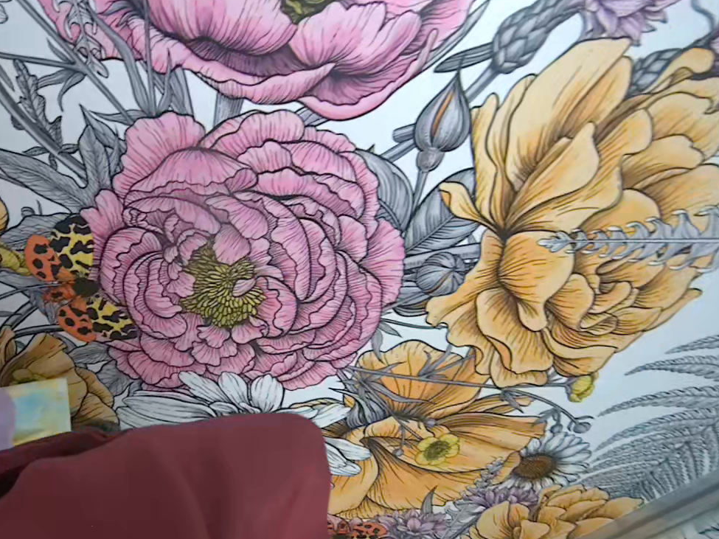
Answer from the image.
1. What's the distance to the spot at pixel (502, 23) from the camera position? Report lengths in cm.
Estimated at 44.4 cm.
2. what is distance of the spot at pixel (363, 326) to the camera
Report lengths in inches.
Estimated at 22.8 in.
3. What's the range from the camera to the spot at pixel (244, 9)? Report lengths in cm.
39.2 cm.
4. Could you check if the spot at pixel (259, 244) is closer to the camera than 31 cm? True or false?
False
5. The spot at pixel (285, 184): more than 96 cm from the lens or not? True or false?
False
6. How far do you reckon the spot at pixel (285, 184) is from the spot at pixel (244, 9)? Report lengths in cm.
I'd say 14.2 cm.
